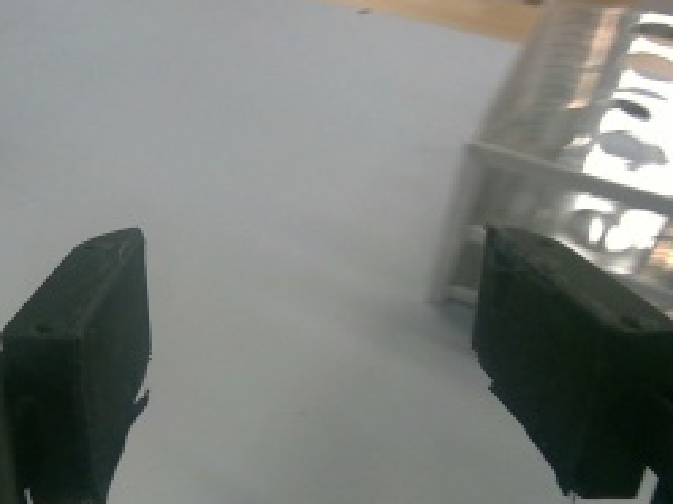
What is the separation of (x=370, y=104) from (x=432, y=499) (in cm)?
20.5

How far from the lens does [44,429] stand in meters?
0.067

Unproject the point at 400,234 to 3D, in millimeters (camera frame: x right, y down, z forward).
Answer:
(25, -7, 248)

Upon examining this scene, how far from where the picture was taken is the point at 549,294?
8.6 cm

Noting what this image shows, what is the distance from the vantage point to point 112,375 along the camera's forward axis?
7.8 centimetres

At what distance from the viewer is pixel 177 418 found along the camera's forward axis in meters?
0.184

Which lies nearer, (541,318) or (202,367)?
(541,318)

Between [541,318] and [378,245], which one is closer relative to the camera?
[541,318]

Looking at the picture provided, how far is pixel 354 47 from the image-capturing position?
1.158ft

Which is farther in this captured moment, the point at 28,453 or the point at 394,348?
the point at 394,348

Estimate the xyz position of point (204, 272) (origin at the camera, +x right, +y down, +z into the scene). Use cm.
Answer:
(-5.2, 0.8, 22.7)

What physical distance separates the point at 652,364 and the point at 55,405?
7.3cm

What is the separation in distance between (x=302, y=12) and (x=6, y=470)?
373mm

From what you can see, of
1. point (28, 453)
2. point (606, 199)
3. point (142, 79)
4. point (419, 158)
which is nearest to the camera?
point (28, 453)

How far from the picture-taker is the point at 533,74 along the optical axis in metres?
0.191

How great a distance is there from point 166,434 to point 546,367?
13.2cm

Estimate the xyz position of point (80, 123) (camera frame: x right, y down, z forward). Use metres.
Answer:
(-0.131, -0.066, 0.292)

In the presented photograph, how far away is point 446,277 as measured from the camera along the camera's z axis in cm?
20.9

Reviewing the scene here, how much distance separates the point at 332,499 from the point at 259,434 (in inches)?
1.19

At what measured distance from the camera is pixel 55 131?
286 mm

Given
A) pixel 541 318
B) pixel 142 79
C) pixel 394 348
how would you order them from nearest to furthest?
pixel 541 318, pixel 394 348, pixel 142 79

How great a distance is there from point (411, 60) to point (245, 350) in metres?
0.212

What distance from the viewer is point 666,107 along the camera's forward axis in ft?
0.600
